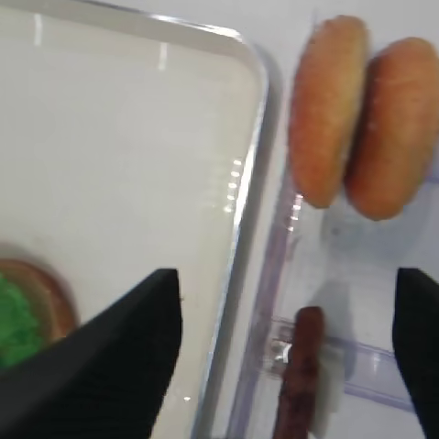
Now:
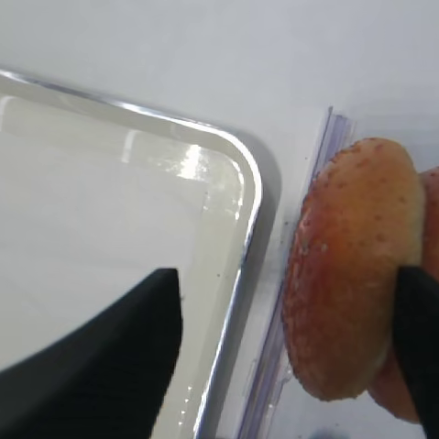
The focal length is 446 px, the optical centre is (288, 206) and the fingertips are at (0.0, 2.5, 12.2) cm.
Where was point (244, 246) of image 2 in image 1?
[256, 133]
